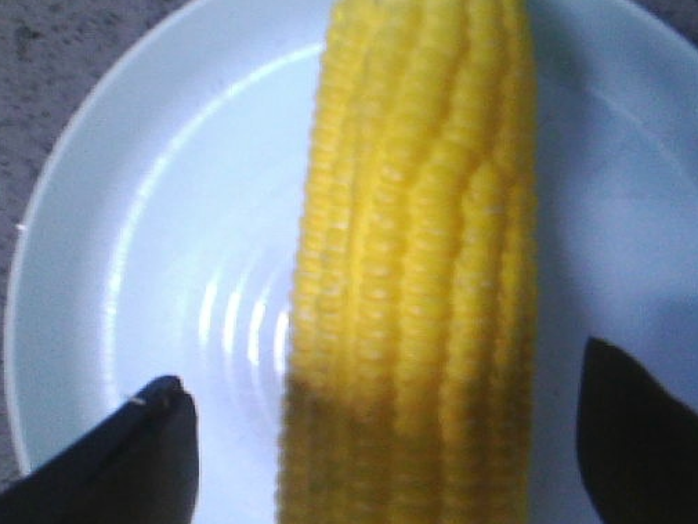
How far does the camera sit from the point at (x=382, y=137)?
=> around 11.8 centimetres
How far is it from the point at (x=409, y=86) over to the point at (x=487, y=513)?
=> around 7.5 centimetres
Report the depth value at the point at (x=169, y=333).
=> around 18.0 centimetres
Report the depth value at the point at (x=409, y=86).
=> around 11.7 centimetres
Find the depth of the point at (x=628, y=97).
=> around 14.2 centimetres
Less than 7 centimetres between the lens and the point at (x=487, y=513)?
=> no
